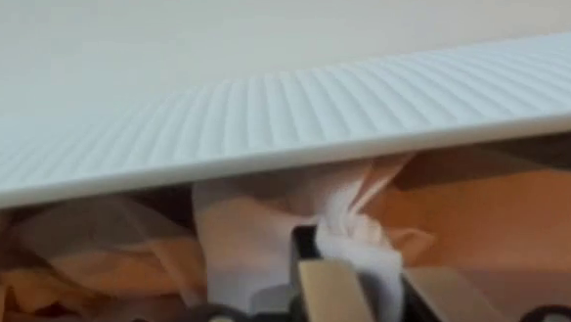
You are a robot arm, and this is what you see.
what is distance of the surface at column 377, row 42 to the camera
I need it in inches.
Depth: 12.2 inches.
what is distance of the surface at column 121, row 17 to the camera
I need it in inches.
Depth: 11.8 inches.
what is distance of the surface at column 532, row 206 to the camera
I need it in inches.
Depth: 8.5 inches.
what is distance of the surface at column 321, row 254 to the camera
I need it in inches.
Depth: 6.1 inches.
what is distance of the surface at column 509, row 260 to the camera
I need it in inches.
Depth: 8.3 inches.
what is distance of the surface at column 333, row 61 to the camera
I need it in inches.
Depth: 12.2 inches.
